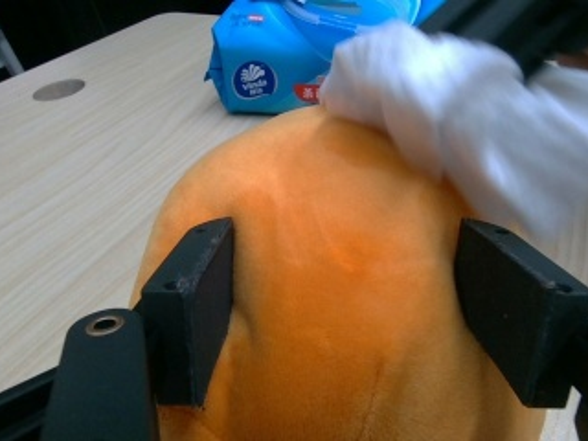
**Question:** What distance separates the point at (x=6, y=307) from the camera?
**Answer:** Somewhere near 0.206 metres.

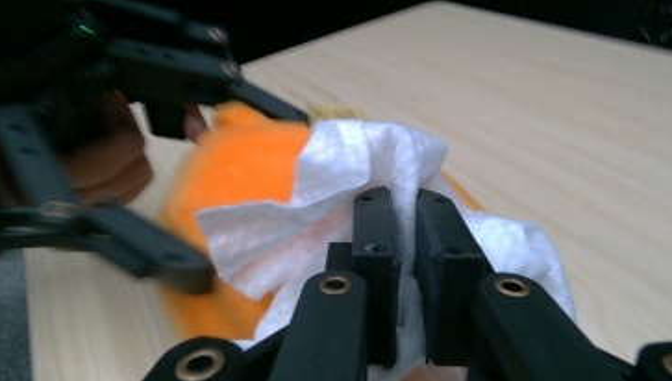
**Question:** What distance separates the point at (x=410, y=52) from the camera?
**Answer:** Somewhere near 0.488 metres.

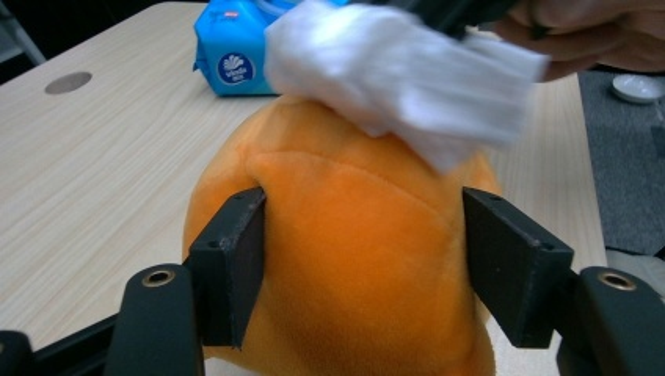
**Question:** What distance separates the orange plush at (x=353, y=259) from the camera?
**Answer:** Somewhere near 0.080 metres.

